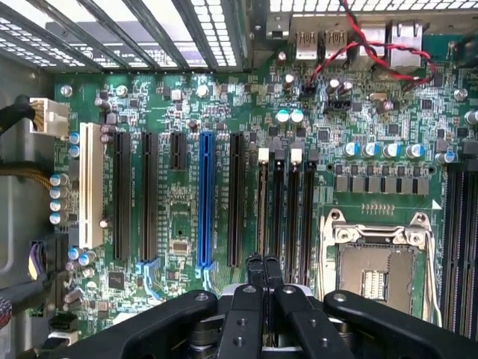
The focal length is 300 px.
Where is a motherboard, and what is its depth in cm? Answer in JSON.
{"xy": [196, 172], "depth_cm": 20.7}
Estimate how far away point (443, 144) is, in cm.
19.0
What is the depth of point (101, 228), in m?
0.208
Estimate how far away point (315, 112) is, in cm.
19.8
